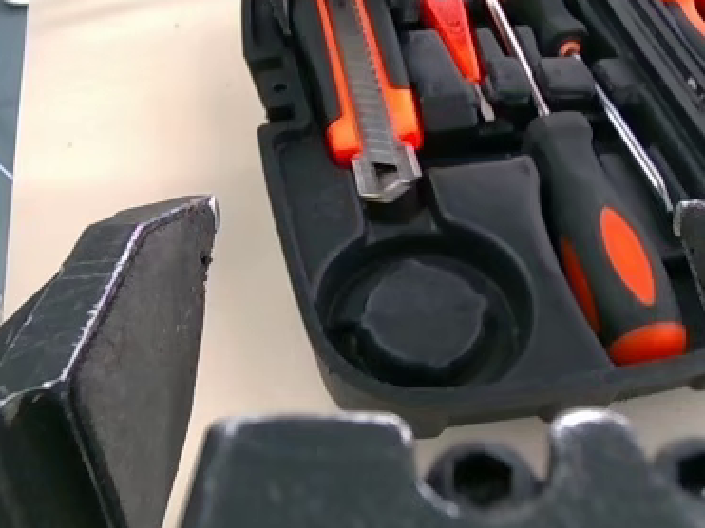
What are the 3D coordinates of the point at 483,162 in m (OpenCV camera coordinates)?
(0.045, -0.035, 0.249)

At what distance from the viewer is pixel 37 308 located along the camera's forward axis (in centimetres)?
6.8

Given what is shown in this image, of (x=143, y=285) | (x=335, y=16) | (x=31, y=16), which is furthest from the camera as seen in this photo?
(x=31, y=16)

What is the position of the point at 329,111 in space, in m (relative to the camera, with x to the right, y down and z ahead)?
(-0.007, -0.049, 0.235)

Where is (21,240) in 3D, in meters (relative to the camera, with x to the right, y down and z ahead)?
(-0.104, -0.008, 0.244)

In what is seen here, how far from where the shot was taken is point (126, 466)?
69 mm

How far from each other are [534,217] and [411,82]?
7.2cm

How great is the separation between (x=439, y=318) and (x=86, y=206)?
12.7 centimetres

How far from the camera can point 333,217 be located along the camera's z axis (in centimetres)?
21.6

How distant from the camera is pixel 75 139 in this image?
0.274m

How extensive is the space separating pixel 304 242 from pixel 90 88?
0.134 metres

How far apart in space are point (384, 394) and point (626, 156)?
0.400 feet

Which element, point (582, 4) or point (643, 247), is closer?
point (643, 247)

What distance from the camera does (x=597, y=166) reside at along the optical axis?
22.9 cm

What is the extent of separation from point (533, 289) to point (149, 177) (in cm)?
13.8

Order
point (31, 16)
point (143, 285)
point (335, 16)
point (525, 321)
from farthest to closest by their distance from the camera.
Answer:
point (31, 16), point (335, 16), point (525, 321), point (143, 285)

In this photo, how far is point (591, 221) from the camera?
0.214 m

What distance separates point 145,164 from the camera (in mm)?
266

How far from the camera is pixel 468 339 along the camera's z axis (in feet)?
0.648

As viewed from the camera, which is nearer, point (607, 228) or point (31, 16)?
point (607, 228)

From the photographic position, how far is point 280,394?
0.213 metres

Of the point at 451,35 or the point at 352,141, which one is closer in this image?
the point at 352,141

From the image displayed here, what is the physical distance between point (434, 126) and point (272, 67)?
0.058 metres
